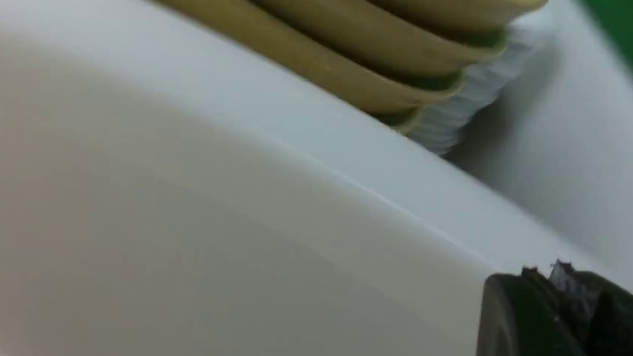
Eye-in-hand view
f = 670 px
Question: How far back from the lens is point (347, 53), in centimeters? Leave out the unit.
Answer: 18.2

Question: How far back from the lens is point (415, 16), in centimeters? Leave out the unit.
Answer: 18.1

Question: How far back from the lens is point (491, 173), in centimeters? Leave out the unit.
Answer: 41.5

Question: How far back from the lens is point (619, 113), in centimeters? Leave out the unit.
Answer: 35.7

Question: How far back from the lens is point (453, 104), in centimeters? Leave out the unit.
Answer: 38.7

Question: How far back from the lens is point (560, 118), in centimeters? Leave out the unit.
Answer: 39.0

